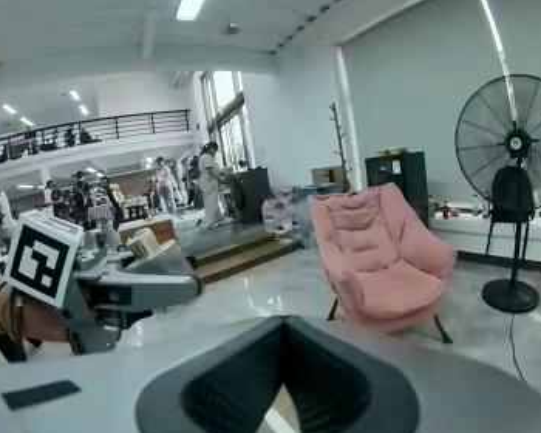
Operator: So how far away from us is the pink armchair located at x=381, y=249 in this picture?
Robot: 138 cm
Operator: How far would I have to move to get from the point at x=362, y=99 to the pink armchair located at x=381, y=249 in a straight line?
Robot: 207 cm
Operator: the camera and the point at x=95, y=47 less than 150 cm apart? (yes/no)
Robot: no
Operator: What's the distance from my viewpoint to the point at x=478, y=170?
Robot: 116 cm
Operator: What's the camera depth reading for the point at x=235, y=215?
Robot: 442 cm
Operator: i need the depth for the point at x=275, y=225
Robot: 324 cm
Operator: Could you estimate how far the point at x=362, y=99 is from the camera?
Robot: 255 cm
